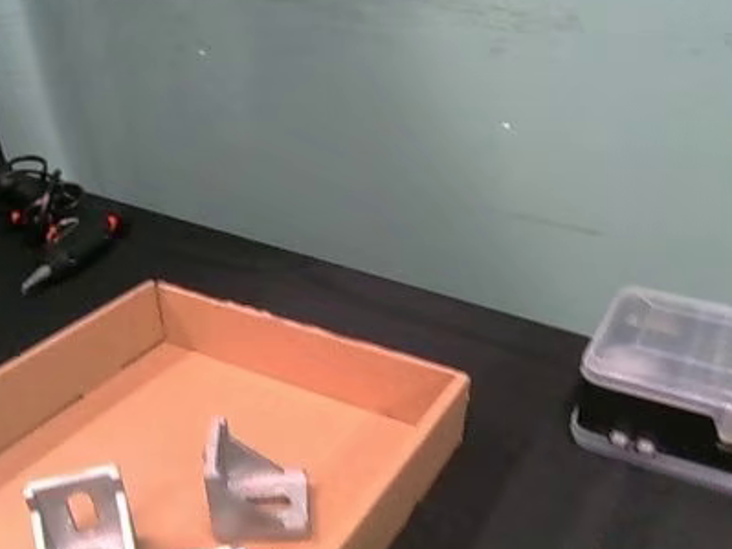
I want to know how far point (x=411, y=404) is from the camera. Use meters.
0.365 m
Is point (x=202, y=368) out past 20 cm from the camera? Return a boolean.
true
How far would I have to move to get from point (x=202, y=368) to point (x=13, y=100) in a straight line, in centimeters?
84.4 cm
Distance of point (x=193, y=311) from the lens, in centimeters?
41.7 cm
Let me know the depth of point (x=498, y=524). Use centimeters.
31.3 cm
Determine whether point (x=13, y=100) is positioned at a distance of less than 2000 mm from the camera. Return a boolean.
true
